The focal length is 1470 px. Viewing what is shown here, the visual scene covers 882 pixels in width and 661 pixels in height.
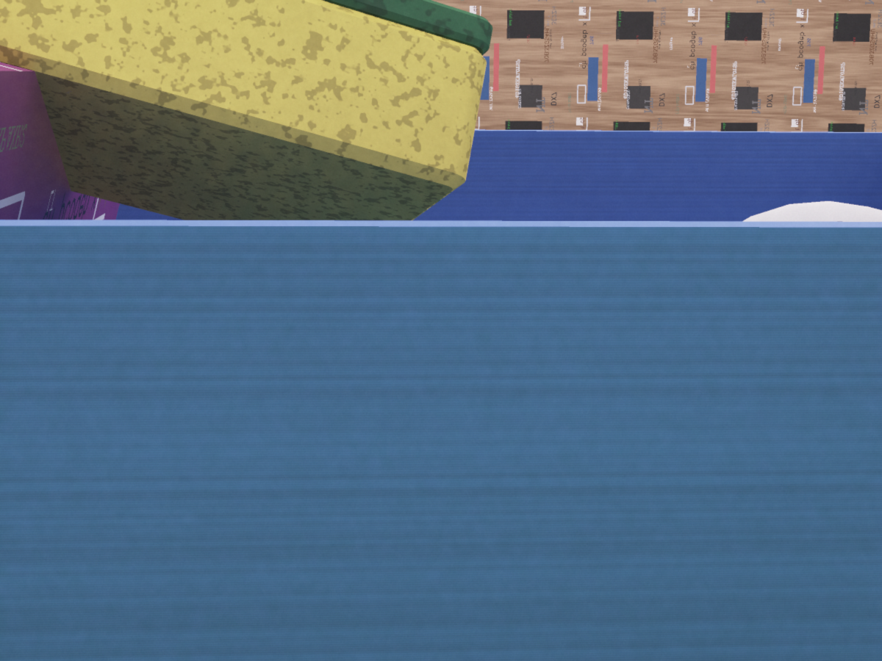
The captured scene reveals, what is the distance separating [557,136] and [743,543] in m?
0.296

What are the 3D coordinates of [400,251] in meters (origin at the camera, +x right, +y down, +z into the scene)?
(-0.005, -0.009, 0.166)

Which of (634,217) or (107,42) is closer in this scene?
(107,42)

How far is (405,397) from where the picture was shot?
0.169 meters

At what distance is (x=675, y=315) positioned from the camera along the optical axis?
0.169m

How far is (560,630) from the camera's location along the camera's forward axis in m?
0.175

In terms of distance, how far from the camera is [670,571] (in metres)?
0.175

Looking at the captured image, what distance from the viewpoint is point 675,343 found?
0.558 feet

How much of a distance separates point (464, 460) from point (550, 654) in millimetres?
26

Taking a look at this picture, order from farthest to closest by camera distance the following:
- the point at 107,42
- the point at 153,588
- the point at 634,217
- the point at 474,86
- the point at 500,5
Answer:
the point at 500,5 → the point at 634,217 → the point at 474,86 → the point at 107,42 → the point at 153,588

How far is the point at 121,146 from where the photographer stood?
27.9cm

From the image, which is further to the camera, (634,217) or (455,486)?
(634,217)

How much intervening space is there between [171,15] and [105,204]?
0.129 meters

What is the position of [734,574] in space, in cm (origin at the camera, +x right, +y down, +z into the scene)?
(3.5, 2.9, 17.5)

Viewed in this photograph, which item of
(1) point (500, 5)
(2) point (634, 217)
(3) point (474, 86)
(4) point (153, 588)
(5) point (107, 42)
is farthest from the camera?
(1) point (500, 5)

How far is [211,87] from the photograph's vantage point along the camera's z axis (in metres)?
0.254

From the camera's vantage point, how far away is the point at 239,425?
168 millimetres

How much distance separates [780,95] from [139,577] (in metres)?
3.856

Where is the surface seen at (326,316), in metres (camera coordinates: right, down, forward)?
(-0.013, -0.002, 0.167)

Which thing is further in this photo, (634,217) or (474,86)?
(634,217)

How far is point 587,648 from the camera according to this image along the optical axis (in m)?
0.176

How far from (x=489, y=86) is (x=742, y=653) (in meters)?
3.723
